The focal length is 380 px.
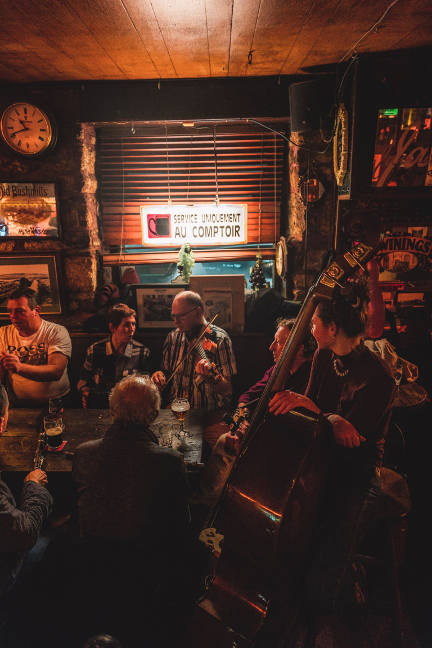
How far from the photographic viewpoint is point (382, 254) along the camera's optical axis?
3887 mm

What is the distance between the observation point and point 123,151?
15.3 feet

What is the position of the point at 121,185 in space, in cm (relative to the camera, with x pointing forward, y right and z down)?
(473, -117, -172)

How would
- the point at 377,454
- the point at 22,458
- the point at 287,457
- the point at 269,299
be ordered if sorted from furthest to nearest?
the point at 269,299 → the point at 22,458 → the point at 377,454 → the point at 287,457

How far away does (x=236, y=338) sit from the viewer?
14.3 feet

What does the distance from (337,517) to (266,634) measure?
651 mm

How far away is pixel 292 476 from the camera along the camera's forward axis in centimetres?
178

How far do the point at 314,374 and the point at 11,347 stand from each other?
2908 mm

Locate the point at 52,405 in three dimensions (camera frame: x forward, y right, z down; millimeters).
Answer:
(2932, -1257, 623)

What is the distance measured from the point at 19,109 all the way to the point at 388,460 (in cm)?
490

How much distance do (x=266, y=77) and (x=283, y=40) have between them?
99 centimetres

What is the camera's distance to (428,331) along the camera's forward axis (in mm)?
4023

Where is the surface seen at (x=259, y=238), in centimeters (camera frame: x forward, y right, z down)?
(481, 54, -108)

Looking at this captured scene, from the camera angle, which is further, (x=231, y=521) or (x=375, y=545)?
(x=375, y=545)

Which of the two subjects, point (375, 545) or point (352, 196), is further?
point (352, 196)

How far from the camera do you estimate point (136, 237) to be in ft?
15.8

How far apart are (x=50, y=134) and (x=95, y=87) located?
69 centimetres

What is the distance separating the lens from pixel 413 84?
3.30m

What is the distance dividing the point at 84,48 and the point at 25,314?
2.32 m

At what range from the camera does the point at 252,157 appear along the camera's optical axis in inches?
183

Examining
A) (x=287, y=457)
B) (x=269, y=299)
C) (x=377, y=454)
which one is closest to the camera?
(x=287, y=457)

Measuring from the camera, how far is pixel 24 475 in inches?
102

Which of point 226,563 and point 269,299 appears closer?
point 226,563
